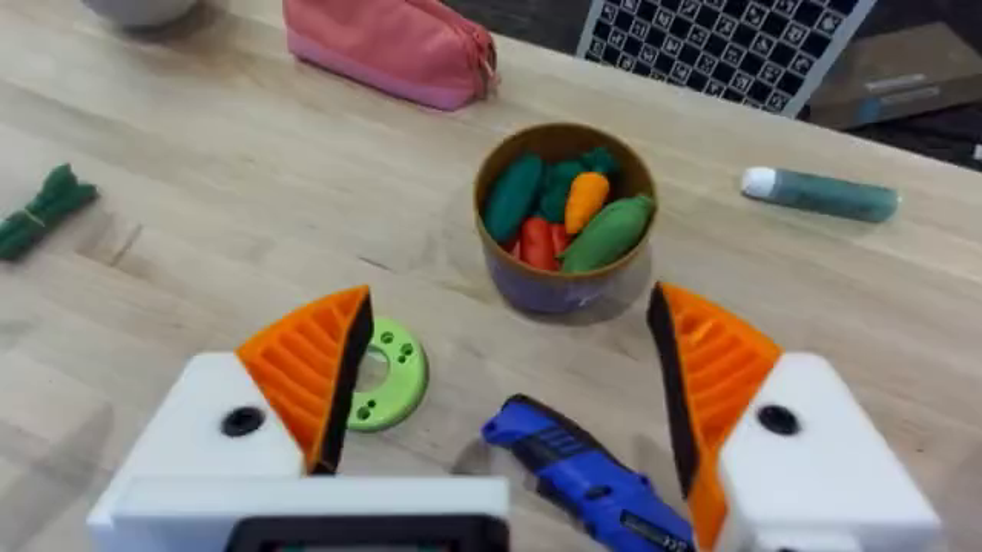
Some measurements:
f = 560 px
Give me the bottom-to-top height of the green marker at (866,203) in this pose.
I'd say 1.1 inches.
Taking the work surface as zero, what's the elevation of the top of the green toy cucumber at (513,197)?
It reaches 3.2 inches.
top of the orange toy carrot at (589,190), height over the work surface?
Its top is 3.7 inches up.
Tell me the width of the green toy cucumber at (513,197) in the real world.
Close to 1.3 inches.
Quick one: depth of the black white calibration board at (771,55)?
I'd estimate 53.9 inches.
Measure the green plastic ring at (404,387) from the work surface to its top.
It's 0.9 inches tall.
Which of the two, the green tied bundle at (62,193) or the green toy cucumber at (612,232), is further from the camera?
Probably the green tied bundle.
